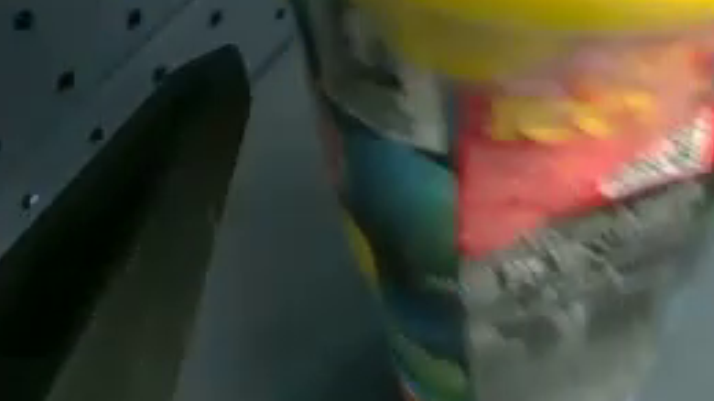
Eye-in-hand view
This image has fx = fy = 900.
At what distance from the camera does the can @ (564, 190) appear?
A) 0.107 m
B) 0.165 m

A

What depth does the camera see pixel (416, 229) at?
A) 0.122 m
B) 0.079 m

A

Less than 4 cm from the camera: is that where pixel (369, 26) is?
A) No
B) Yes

A

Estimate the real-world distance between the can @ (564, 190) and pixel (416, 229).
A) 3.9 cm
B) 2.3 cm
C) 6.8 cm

B

